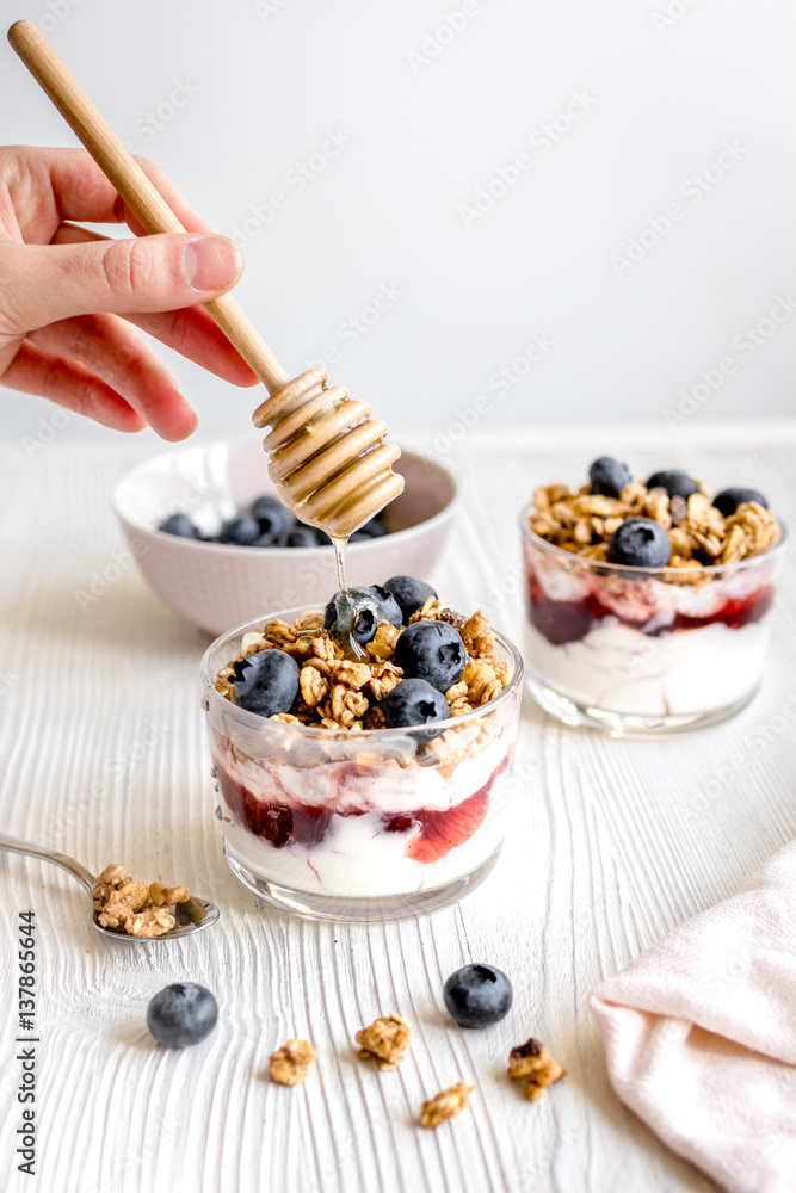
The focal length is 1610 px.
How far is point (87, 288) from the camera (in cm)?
39.9
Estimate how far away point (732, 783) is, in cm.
48.1
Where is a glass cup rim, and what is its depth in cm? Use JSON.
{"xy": [343, 731], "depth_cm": 38.4}
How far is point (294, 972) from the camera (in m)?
0.400
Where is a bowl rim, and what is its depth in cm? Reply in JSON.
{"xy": [273, 549], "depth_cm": 52.4}
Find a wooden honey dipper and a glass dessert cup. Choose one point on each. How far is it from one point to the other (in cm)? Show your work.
Wooden honey dipper: pixel (298, 407), depth ≈ 40.6 cm
Glass dessert cup: pixel (359, 802), depth ≈ 38.6 cm
Gap across the image ≈ 9.8 cm
Depth gap = 40.6 − 38.6 = 2.0 cm
Total distance = √(gap across the image² + depth gap²) = √(9.8² + 2.0²) = 10.0 cm
